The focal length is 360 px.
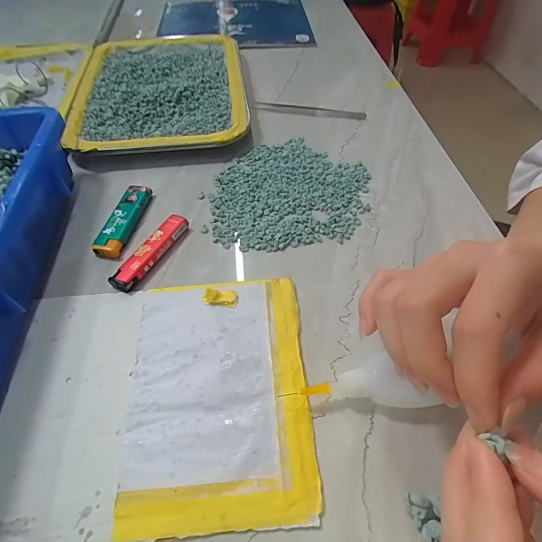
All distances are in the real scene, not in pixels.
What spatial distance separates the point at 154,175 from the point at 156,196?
1.41 inches

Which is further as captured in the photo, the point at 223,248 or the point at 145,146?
the point at 145,146

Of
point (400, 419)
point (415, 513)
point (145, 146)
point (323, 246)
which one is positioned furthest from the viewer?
point (145, 146)

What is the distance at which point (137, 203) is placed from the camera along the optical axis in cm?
31.9

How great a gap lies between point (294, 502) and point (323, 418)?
0.047m

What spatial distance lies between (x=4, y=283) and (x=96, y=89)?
300 mm

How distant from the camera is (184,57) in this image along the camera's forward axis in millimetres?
497

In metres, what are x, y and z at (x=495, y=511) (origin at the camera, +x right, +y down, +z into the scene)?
(0.076, 0.081, 0.121)

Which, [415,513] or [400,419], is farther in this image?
[400,419]

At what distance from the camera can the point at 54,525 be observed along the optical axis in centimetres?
18.3

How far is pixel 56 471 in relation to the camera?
0.648 ft

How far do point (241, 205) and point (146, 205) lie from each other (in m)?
0.086

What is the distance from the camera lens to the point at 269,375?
22.8 centimetres

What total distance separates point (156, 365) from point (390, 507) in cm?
15.6

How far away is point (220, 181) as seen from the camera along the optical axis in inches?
13.58

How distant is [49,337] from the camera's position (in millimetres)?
249

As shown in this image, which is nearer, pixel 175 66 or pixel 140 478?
pixel 140 478

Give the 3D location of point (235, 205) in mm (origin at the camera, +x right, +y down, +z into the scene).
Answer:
(-32, -59, 325)

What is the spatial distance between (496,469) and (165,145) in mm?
348

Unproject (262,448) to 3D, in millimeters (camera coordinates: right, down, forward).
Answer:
(-5, 100, 203)

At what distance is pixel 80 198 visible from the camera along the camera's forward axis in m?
0.336

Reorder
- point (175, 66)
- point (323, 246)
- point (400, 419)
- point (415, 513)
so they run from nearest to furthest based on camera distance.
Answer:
point (415, 513)
point (400, 419)
point (323, 246)
point (175, 66)

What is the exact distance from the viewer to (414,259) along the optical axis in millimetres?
291
